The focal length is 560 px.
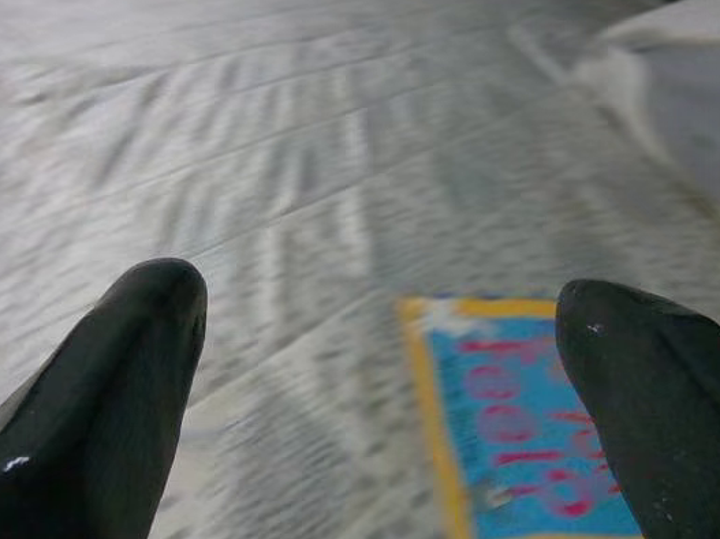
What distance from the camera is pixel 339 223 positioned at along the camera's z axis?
0.421 meters

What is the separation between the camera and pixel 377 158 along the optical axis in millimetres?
499

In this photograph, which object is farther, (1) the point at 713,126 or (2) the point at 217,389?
(1) the point at 713,126

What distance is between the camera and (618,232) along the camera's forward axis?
17.88 inches

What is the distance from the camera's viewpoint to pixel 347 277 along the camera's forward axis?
377 millimetres

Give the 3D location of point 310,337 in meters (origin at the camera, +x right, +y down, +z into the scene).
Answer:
(-0.030, 0.041, 0.333)

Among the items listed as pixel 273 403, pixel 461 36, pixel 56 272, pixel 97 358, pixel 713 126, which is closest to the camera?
pixel 97 358

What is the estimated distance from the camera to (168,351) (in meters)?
0.081

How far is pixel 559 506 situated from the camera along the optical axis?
0.867 feet

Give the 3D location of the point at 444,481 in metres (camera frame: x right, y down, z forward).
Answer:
(0.041, 0.103, 0.270)

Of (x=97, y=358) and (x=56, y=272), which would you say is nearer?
(x=97, y=358)

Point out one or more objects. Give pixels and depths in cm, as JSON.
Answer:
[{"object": "book", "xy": [530, 446], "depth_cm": 28.7}]

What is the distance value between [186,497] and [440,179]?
33.0 centimetres

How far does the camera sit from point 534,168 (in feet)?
1.695

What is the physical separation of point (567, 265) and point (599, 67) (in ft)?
1.116

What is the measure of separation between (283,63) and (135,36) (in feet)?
0.637

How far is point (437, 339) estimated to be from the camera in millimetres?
338

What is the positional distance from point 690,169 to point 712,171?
31 millimetres
